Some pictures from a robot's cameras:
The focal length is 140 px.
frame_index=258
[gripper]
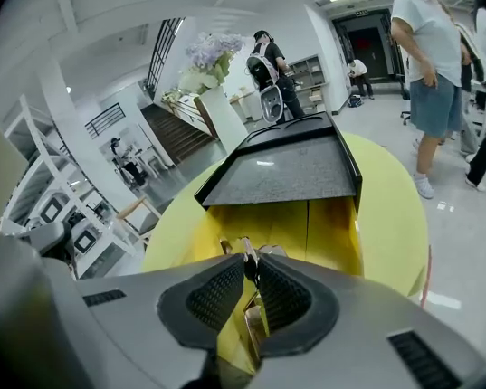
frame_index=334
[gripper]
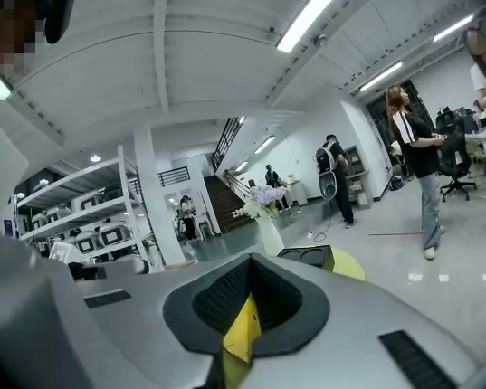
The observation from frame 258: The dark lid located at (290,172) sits 0.163 m from the camera.
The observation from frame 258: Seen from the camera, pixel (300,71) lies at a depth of 2.103 m.
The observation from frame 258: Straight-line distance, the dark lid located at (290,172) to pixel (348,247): 0.108 m.
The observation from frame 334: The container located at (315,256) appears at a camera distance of 0.365 m.
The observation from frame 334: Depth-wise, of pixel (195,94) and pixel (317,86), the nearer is pixel (195,94).
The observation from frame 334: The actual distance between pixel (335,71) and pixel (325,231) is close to 3.410 m.
